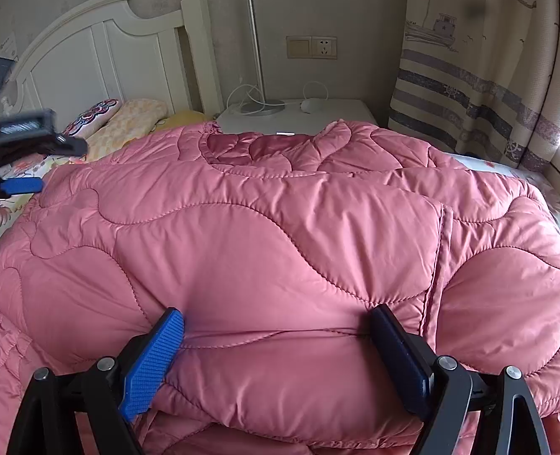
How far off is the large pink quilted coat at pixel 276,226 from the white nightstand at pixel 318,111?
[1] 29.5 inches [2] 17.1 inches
[1]
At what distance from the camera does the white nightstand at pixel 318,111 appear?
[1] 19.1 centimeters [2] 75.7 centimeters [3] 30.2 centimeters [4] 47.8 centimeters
[2]
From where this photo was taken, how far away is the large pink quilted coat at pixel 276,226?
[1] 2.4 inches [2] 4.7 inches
[2]
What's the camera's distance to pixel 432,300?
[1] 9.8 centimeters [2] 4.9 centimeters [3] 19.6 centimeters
[1]
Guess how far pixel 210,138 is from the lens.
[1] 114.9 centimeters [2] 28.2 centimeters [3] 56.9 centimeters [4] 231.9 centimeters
[2]
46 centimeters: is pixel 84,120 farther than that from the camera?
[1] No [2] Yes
[2]
